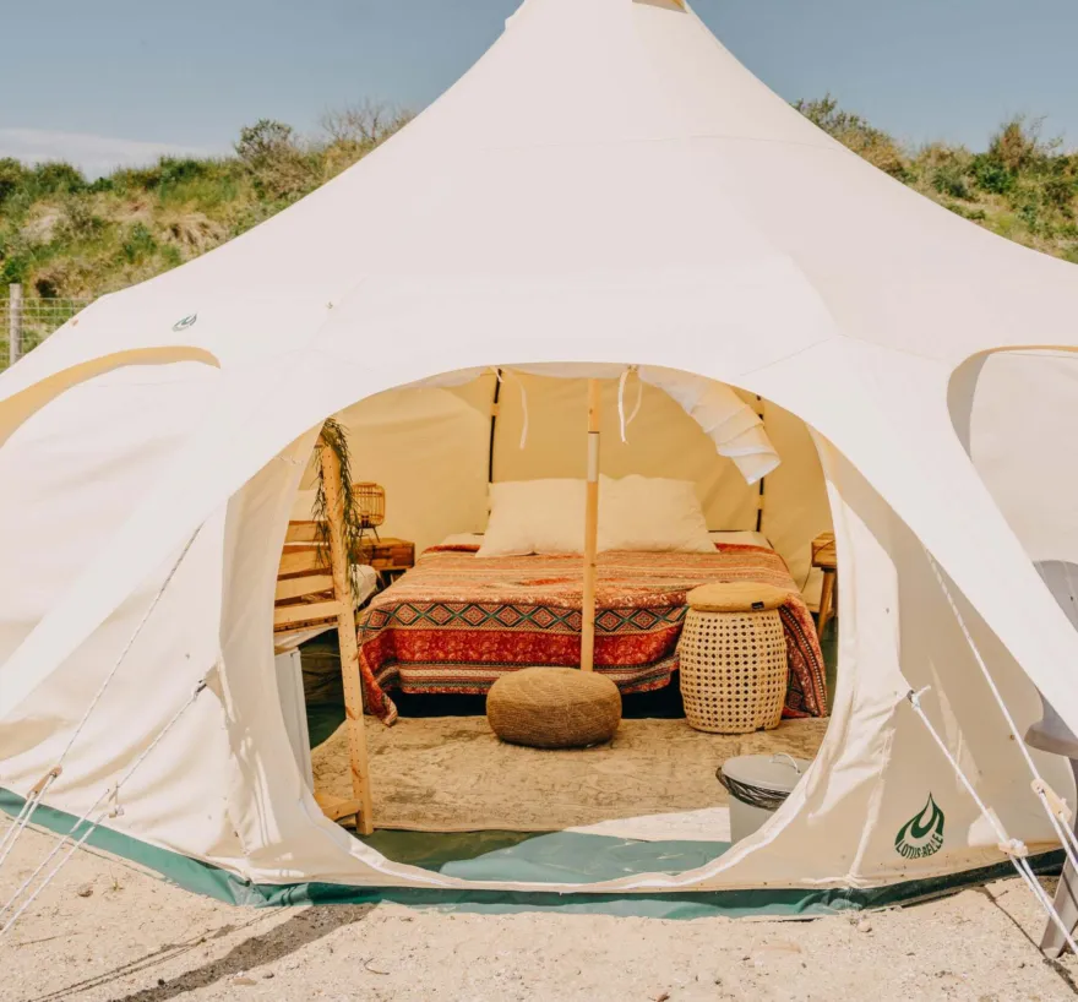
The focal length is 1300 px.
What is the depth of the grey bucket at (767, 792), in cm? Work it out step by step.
Edge pixels: (717, 769), (807, 769)
True size: about 24.9 cm
Size in the image = 807 - 717 = 90 px
Depth = focal length * true size / size in the image = 1300 * 24.9 / 90 = 359.7 cm
